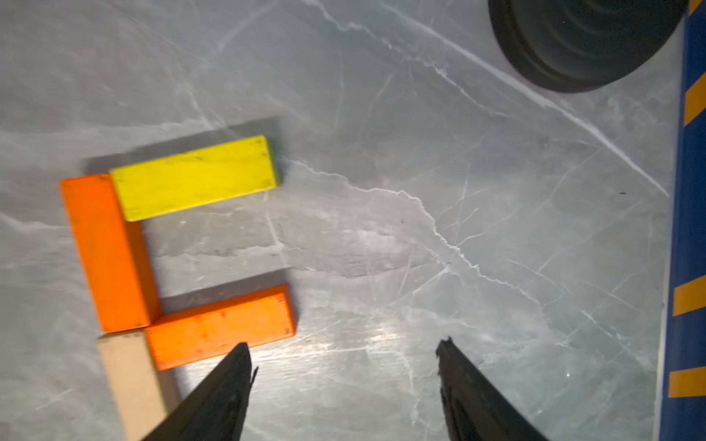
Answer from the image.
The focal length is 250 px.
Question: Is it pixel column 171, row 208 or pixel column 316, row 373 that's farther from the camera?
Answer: pixel column 316, row 373

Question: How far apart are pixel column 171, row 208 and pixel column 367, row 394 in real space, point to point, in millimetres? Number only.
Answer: 179

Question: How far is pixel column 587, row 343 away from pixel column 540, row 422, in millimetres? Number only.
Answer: 68

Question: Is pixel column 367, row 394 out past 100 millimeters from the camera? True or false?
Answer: True.

